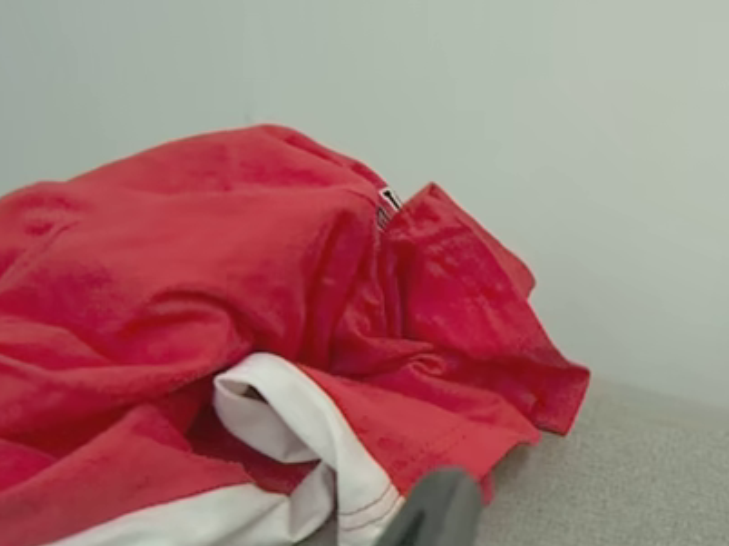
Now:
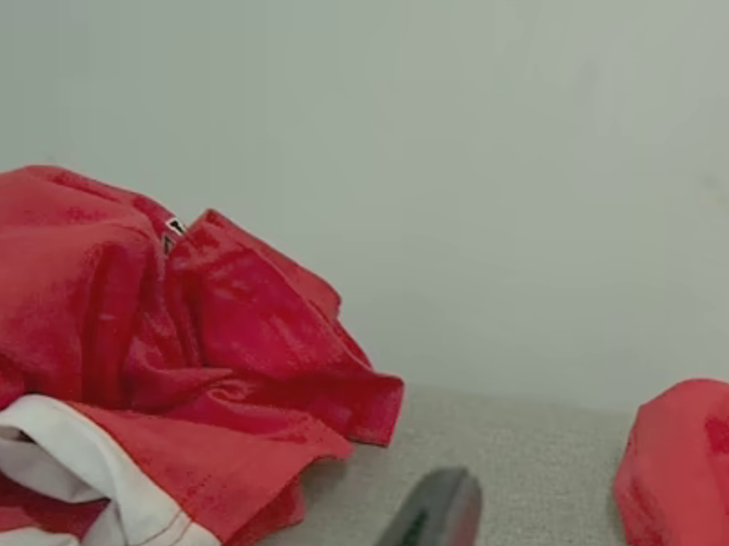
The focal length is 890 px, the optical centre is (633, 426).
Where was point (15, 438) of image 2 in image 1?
[245, 394]
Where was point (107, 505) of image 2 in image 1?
[316, 468]
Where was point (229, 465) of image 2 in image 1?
[440, 441]
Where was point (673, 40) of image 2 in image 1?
out of view
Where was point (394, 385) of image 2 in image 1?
[580, 375]
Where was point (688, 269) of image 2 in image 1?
out of view
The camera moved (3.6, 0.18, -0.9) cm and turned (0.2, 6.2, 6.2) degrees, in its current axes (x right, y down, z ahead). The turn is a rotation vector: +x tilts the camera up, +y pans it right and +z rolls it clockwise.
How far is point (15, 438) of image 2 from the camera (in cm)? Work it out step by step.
Same point in image 1: (245, 394)
Lens distortion: too large to triangulate
Depth ≈ 23.5 cm
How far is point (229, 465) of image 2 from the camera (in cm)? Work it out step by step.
Same point in image 1: (440, 441)
Lens distortion: small
With the camera's turn undone = (440, 441) rotated by (-0.2, -6.2, -6.2) degrees = (340, 471)
Disparity in x = 340 - 229 = 111 px
Pixels from centre = 340 - 633 = -293 px
Depth = (focal length * move right - pixels from centre * move ahead) / disparity = (890 * 3.6 - (-293) * (-0.9)) / 111 = (3204 - 263.7) / 111 = 2940.3 / 111 = 26.5 cm
